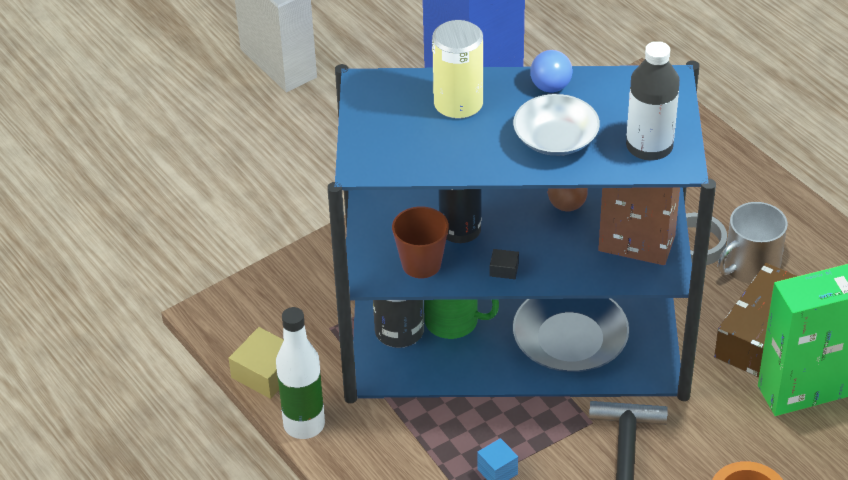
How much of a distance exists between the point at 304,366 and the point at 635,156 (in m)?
0.539

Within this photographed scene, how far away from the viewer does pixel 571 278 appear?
265.2 cm

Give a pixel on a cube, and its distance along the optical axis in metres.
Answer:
[497,461], 2.654 metres

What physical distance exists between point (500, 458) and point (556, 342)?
10.12 inches

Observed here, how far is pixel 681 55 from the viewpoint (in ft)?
15.619

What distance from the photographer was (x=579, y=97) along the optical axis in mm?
2595

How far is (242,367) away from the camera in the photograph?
278.5cm

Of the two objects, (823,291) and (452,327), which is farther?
(452,327)

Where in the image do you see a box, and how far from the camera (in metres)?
(257,362), 2.784 metres

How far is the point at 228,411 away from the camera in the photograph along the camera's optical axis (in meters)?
4.001

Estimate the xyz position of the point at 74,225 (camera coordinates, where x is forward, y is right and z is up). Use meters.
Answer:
(4.392, -0.800, 0.033)

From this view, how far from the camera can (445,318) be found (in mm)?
2829

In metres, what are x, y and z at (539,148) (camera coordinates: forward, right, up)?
(2.484, 0.149, 0.118)

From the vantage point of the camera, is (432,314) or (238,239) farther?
(238,239)

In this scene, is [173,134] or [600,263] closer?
[600,263]

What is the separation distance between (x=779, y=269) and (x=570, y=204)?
370mm

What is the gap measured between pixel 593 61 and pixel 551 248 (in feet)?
6.963

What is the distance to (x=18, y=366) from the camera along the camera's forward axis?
4099 millimetres

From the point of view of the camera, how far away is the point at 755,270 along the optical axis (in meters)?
2.911
